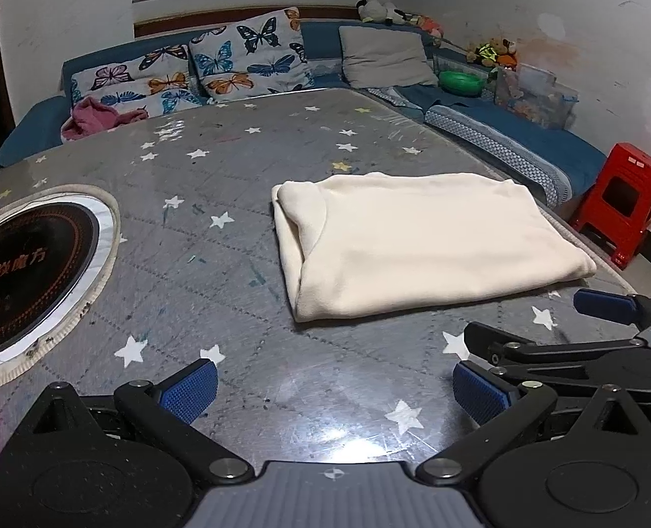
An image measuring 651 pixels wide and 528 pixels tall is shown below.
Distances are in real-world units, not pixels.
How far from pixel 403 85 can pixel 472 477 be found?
2.189 metres

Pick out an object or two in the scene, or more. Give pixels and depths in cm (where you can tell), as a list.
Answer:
- cream-coloured soft knit garment (428, 243): 27.8 cm
- white ring (13, 282)
- grey star-printed quilted table cover (235, 233): 31.2 cm

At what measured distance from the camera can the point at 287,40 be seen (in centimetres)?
166.3

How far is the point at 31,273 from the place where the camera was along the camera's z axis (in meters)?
0.264

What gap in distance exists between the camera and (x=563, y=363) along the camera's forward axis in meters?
0.127

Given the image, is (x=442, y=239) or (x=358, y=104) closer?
(x=442, y=239)

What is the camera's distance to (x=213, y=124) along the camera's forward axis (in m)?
0.508

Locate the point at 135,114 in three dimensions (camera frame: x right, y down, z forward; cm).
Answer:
(-77.1, -60.8, 125.0)

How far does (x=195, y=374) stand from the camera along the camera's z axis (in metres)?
0.121

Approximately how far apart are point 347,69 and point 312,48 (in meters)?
0.239

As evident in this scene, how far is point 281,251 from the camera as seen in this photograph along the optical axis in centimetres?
28.8

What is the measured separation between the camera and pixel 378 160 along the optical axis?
0.429 m

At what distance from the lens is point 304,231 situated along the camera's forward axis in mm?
281

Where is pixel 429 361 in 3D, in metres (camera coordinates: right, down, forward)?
(0.067, 0.064, 0.226)

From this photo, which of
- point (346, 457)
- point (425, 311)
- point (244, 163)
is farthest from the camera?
point (244, 163)

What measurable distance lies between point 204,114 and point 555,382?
594 millimetres

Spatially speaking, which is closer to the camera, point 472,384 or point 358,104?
point 472,384

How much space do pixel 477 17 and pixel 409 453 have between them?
260.7 cm
